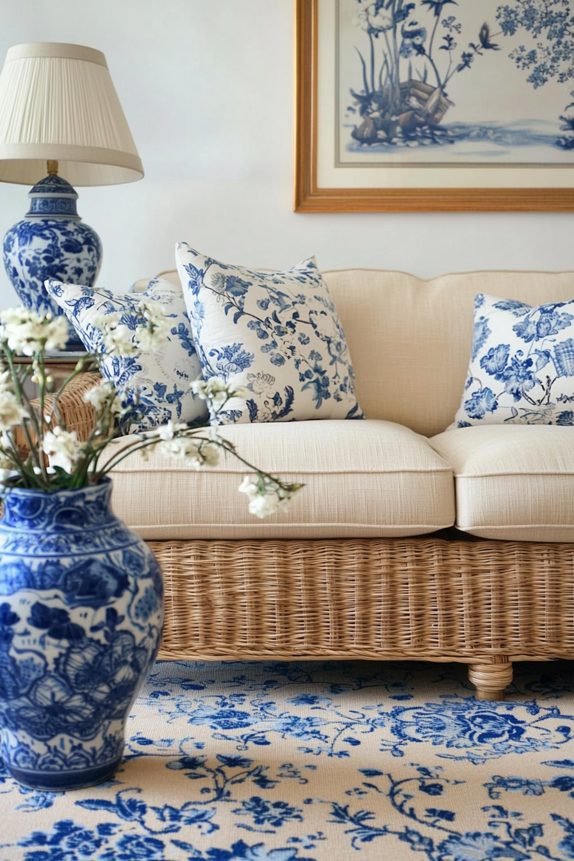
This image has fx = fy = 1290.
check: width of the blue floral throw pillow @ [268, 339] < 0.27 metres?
no
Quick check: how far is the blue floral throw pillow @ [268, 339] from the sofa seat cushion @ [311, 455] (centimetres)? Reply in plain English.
distance from the blue floral throw pillow @ [268, 339] to the sofa seat cushion @ [311, 455] is roughly 35.3 centimetres
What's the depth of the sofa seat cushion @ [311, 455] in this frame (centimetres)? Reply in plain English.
The estimated depth of the sofa seat cushion @ [311, 455] from the camera is 225.1 centimetres.
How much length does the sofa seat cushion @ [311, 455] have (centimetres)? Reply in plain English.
Taking its longest dimension, the sofa seat cushion @ [311, 455] measures about 58.0 centimetres.
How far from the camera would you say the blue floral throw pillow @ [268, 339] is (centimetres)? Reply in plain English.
Along the camera's viewing axis, the blue floral throw pillow @ [268, 339] is 251.5 centimetres out.
